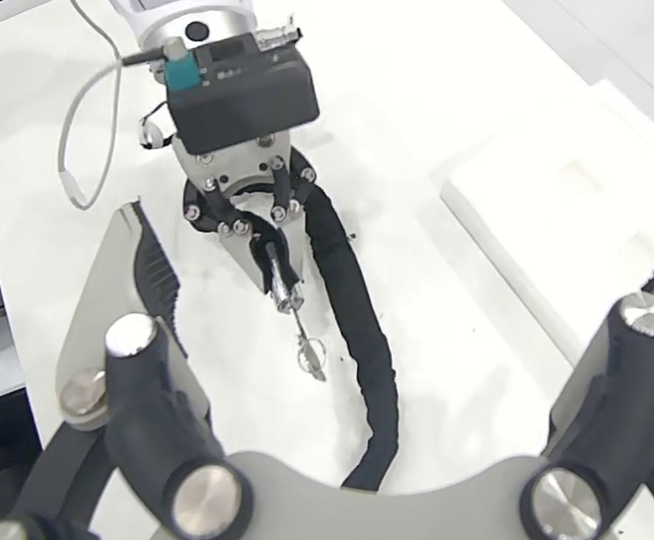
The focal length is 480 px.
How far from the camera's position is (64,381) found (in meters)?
0.095

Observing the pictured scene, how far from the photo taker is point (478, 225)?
0.405 m

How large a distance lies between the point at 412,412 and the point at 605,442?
342 mm

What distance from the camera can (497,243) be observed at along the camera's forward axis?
0.389m

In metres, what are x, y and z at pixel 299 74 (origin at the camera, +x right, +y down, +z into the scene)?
(-0.015, -0.092, 0.215)

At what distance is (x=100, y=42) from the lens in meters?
0.550

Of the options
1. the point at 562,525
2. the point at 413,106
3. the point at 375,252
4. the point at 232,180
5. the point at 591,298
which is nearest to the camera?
the point at 562,525

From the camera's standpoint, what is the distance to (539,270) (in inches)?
14.66

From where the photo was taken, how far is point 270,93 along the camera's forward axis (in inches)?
8.58

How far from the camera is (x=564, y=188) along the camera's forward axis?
0.395 meters

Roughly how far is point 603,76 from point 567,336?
110.0 centimetres

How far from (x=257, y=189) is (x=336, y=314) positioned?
139 mm

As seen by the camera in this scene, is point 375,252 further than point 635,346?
Yes

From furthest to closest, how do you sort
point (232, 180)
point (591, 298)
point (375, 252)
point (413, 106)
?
point (413, 106)
point (375, 252)
point (591, 298)
point (232, 180)

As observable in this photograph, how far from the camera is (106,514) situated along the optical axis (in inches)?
15.91

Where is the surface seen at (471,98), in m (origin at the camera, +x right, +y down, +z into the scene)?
(0.150, -0.183, 0.473)

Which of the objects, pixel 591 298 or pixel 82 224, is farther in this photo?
pixel 82 224

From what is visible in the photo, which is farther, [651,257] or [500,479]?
[651,257]

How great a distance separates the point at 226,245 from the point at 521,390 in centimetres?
25.9

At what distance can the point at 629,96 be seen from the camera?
1.090 metres

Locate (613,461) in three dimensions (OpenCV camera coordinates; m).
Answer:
(0.039, 0.027, 0.064)

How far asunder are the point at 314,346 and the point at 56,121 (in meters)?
0.368

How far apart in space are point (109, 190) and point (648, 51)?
4.558 feet
